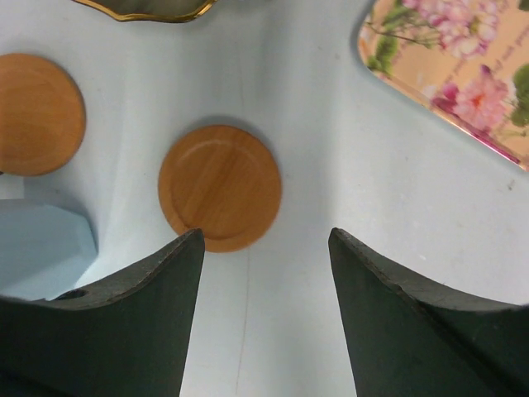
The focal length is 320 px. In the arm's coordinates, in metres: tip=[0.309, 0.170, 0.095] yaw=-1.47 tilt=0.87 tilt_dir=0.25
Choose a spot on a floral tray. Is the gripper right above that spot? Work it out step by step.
Floral tray: at (455, 54)
Going straight down, the gripper lands at: (286, 220)
Offset right in the picture ~ 0.106 m
Offset up in the picture ~ 0.106 m
Picture right, in the arm's axes = (cos(yaw), sin(yaw)) = (cos(-1.47), sin(-1.47)) = (0.101, -0.995)
Picture up, in the arm's axes = (-sin(yaw), cos(yaw)) = (0.995, 0.101)
Move = offset right * picture right + offset up * picture up = 0.106 * (0.101, -0.995) + 0.106 * (0.995, 0.101) = (0.116, -0.095) m
Target = tip + move = (0.309, 0.170) + (0.116, -0.095) = (0.425, 0.075) m
Distance to move = sqrt(0.116**2 + (-0.095)**2) = 0.150 m
Lined up (within 0.02 m)? 0.150 >= 0.02, so no
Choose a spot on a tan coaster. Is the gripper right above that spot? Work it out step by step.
Tan coaster: at (43, 121)
Going straight down, the gripper lands at: (286, 220)
Offset right in the picture ~ -0.182 m
Offset up in the picture ~ 0.074 m
Picture right, in the arm's axes = (cos(yaw), sin(yaw)) = (cos(-1.47), sin(-1.47)) = (0.101, -0.995)
Picture up, in the arm's axes = (-sin(yaw), cos(yaw)) = (0.995, 0.101)
Move = offset right * picture right + offset up * picture up = -0.182 * (0.101, -0.995) + 0.074 * (0.995, 0.101) = (0.055, 0.189) m
Target = tip + move = (0.309, 0.170) + (0.055, 0.189) = (0.364, 0.359) m
Distance to move = sqrt(0.055**2 + 0.189**2) = 0.197 m
Lined up (within 0.02 m)? 0.197 >= 0.02, so no
